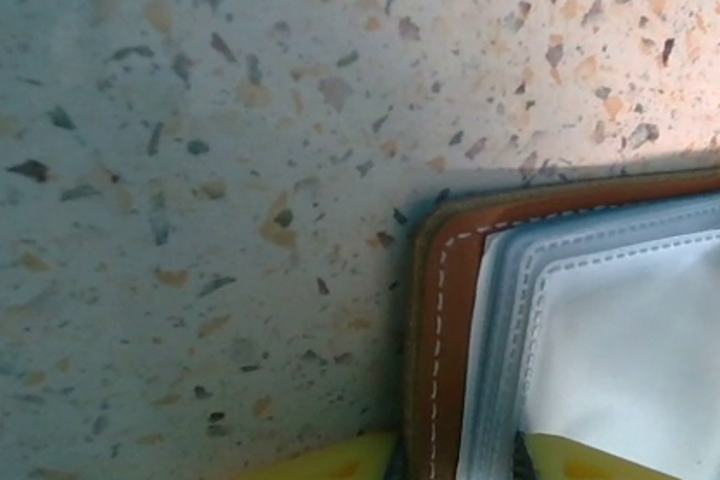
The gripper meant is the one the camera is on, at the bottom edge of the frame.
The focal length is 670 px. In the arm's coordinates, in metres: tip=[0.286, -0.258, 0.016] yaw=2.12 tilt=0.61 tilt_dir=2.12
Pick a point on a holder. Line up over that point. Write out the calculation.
Holder: pixel (503, 306)
Spot straight below the gripper: (459, 467)
Error right in the image ≈ 0.005 m
Error up in the image ≈ 0.027 m
Image right, in the arm's axes = (cos(yaw), sin(yaw)) = (cos(2.12), sin(2.12)) = (-0.522, 0.853)
Image up, in the arm's axes = (-sin(yaw), cos(yaw)) = (-0.853, -0.522)
Move = error right * image right + error up * image up = 0.005 * (-0.522, 0.853) + 0.027 * (-0.853, -0.522) = (-0.026, -0.010) m
Target = tip + move = (0.286, -0.258) + (-0.026, -0.010) = (0.260, -0.268) m
Length of the move = sqrt((-0.026)^2 + (-0.010)^2) = 0.028 m
Lined up before the move (within 0.02 m)? 0.028 >= 0.02, so no
